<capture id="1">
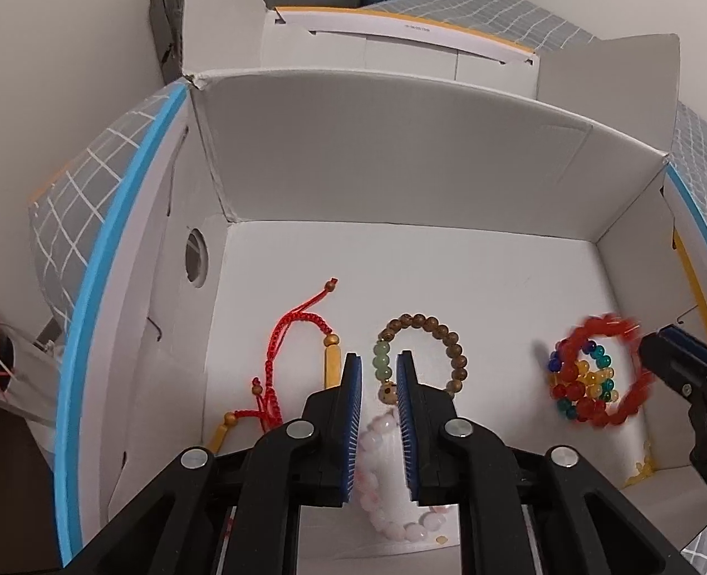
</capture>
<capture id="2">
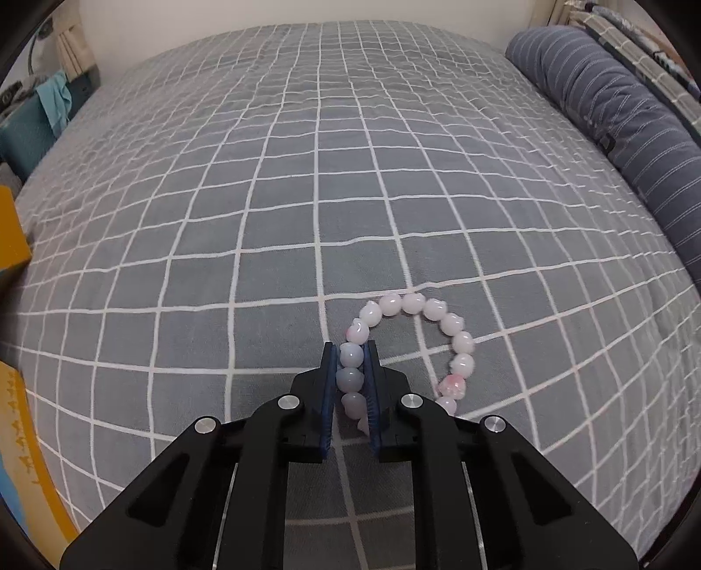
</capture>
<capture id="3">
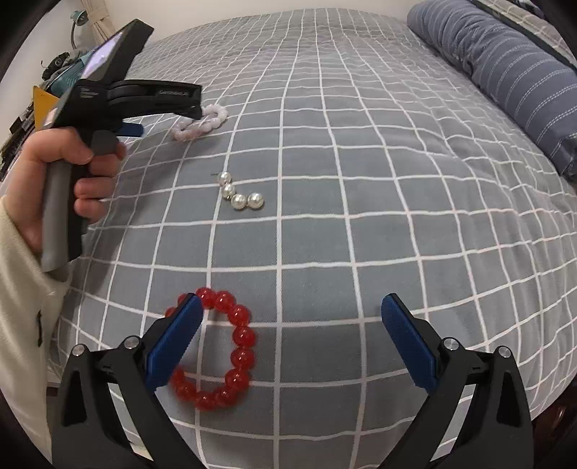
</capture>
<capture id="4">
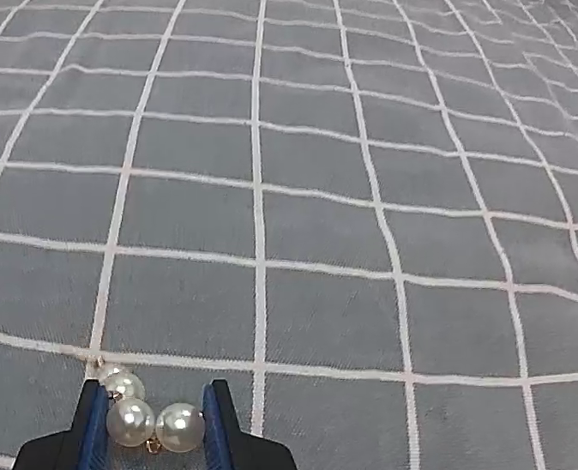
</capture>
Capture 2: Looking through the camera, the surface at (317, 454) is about 6.2 centimeters away.
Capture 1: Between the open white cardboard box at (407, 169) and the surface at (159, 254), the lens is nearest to the surface at (159, 254).
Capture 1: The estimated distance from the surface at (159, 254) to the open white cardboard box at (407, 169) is 14.8 centimeters.
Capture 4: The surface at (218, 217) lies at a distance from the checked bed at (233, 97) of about 7.5 centimeters.
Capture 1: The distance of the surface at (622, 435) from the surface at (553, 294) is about 12.8 centimeters.
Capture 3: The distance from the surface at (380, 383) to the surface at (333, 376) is 2.9 centimeters.
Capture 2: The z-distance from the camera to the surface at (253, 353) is 12.3 centimeters.
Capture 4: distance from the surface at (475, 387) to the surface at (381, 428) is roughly 3.9 centimeters
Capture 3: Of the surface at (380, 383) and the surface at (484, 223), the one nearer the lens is the surface at (380, 383).
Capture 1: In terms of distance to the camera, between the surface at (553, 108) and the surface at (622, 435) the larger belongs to the surface at (622, 435).
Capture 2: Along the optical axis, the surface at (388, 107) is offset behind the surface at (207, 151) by 6.2 centimeters.
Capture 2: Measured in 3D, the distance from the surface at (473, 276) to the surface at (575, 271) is 10.6 centimeters.
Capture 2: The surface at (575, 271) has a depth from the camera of 15.8 centimeters.
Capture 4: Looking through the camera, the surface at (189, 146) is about 20.7 centimeters away.
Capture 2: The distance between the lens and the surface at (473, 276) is 15.1 centimeters.
